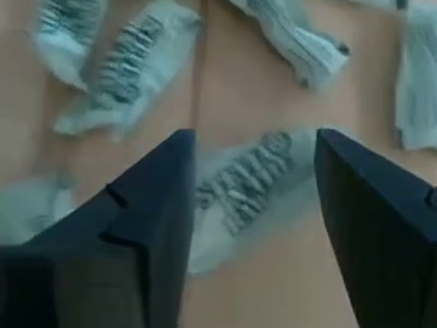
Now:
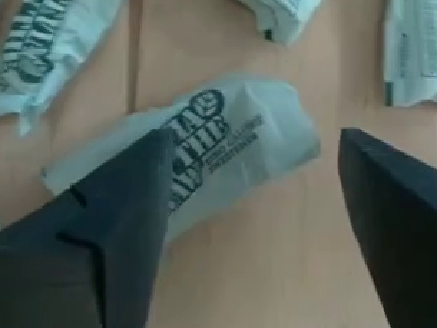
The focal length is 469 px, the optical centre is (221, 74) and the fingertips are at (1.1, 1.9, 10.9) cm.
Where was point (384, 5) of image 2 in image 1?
[396, 68]
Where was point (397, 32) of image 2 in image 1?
[407, 89]
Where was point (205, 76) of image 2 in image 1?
[253, 115]
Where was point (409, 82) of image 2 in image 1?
[416, 130]
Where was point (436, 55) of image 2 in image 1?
out of view
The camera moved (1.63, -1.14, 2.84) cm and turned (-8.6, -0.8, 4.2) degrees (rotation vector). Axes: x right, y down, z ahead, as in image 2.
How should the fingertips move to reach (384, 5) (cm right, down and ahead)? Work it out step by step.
Match in image 1: (396, 68)
Lens distortion: small, but the point shifts too little to triangulate reliably
Depth by eye ≈ 13.7 cm
Right of the camera = (x − centre x) × depth / focal length = (384 − 221) × 13.7 / 469 = 4.8 cm
Down from the camera = (y − centre y) × depth / focal length = (5 − 74) × 13.7 / 469 = -2.0 cm
From the fingertips = (right, down, depth) − fingertips = (4.8, -2.0, 13.7) − (1.1, 1.9, 10.9) = (3.7, -3.9, 2.8) cm
Between the fingers? no
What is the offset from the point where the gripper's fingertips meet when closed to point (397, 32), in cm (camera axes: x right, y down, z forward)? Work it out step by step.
Match in image 1: (407, 89)
Lens distortion: small
With the camera's turn undone = (407, 89) rotated by (8.6, 0.8, -4.2) degrees = (414, 4)
Disparity in y = 4 − 32 = -28 px
Pixels from centre = 4 − 74 = -70 px
Depth = (focal length × move down − pixels from centre × move ahead) / disparity = (469 × (-1.14) − (-70) × 2.84) / (-28) = (-534.66 − (-198.8)) / (-28) = -335.86 / (-28) = 12.0 cm
Right of the camera = (x − centre x) × depth / focal length = (397 − 221) × 12.0 / 469 = 4.5 cm
Down from the camera = (y − centre y) × depth / focal length = (32 − 74) × 12.0 / 469 = -1.1 cm
From the fingertips = (right, down, depth) − fingertips = (4.5, -1.1, 12.0) − (1.1, 1.9, 10.9) = (3.4, -3.0, 1.1) cm
Between the fingers? no
